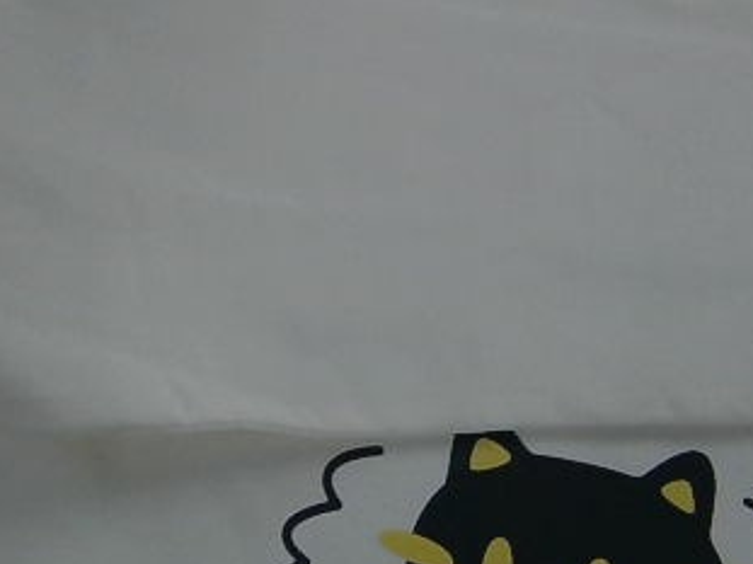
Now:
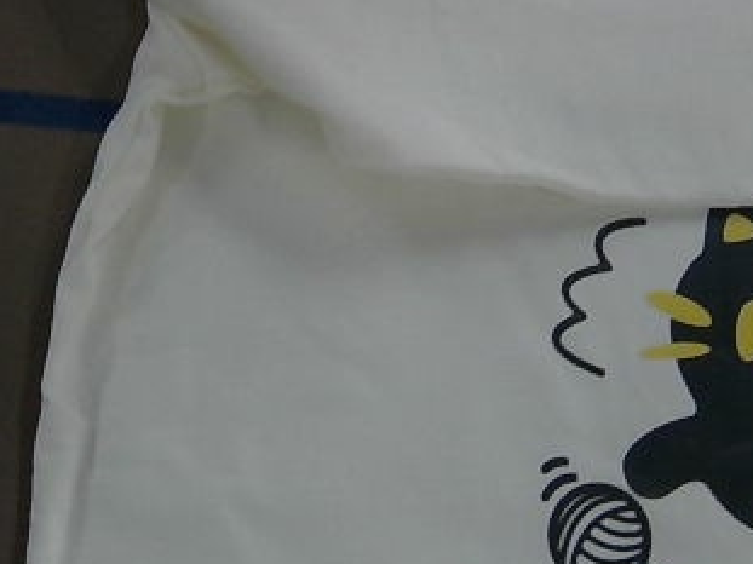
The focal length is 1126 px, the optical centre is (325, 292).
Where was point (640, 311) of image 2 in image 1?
[372, 554]
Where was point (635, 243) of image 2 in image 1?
[369, 475]
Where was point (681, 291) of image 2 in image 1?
[419, 530]
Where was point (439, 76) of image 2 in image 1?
[153, 291]
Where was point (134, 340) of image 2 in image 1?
out of view
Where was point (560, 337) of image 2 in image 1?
out of view
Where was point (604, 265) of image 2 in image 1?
[332, 502]
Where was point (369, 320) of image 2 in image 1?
out of view
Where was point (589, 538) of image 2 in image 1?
out of view
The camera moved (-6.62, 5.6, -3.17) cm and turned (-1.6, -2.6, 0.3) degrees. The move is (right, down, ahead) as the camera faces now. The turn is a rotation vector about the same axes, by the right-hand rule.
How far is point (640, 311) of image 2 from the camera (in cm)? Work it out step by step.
In image 1: (372, 554)
Lens distortion: small
Corrected for the turn = (372, 554) rotated by (1.6, 2.6, -0.3) degrees = (424, 521)
Parallax in x = 424 - 640 = -216 px
Pixels from centre = 424 - 325 = 99 px
Depth = (focal length * move right - pixels from centre * move ahead) / parallax = (1126 * (-6.62) - 99 * (-3.17)) / (-216) = (-7454.12 - (-313.83)) / (-216) = -7140.29 / (-216) = 33.1 cm
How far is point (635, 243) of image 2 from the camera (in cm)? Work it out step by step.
In image 1: (369, 475)
Lens distortion: small
Corrected for the turn = (369, 475) rotated by (1.6, 2.6, -0.3) degrees = (421, 443)
Parallax in x = 421 - 635 = -214 px
Pixels from centre = 421 - 325 = 96 px
Depth = (focal length * move right - pixels from centre * move ahead) / parallax = (1126 * (-6.62) - 96 * (-3.17)) / (-214) = (-7454.12 - (-304.32)) / (-214) = -7149.8 / (-214) = 33.4 cm
